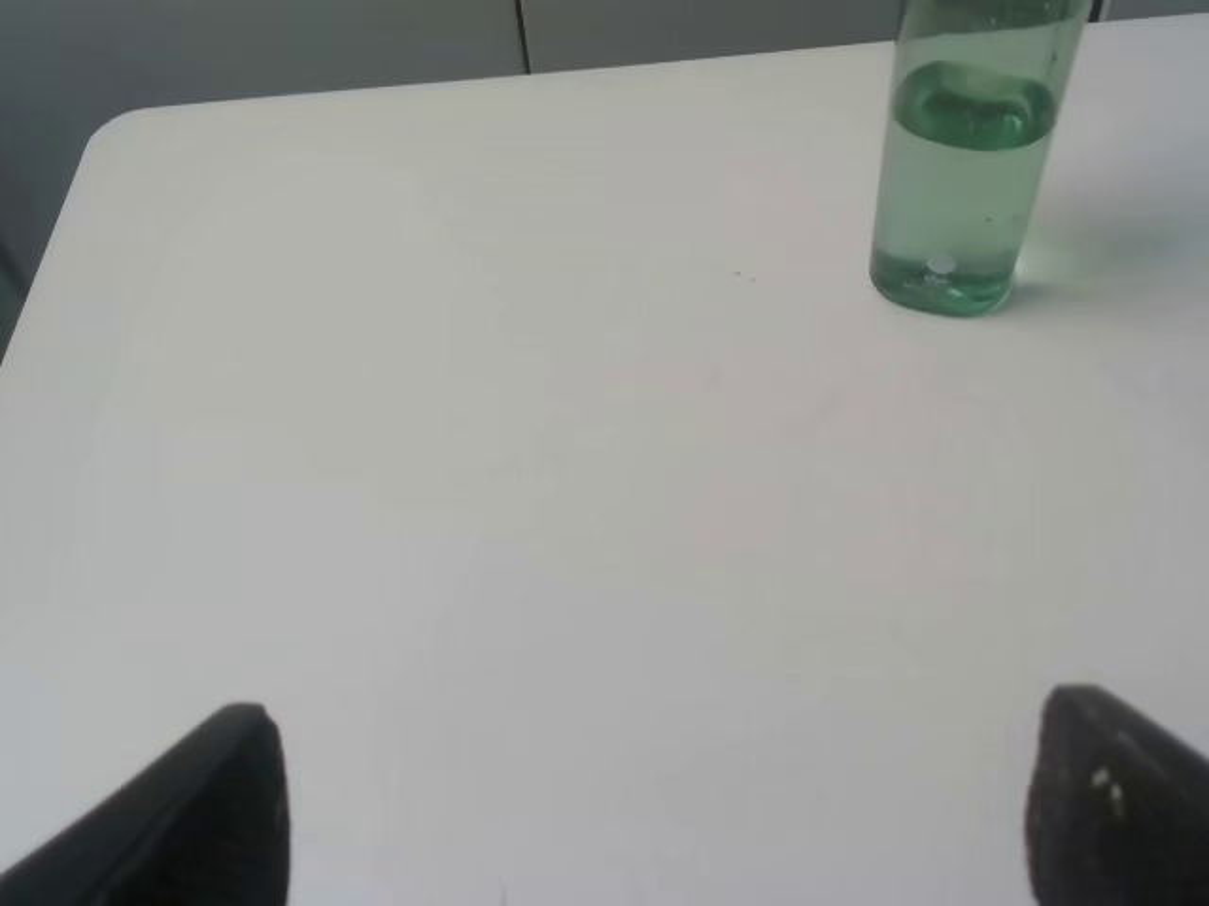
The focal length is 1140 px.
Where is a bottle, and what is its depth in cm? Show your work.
Location: (964, 161)
Edge pixels: (885, 129), (1044, 164)
Size in pixels = √((1044 - 885)² + (164 - 129)²) = 163 px
Actual size ≈ 6.6 cm
Depth = focal length × actual size / size in pixels = 1140 × 6.6 / 163 = 46.2 cm
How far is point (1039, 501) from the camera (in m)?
0.46
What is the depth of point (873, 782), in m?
0.40
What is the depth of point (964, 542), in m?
0.45
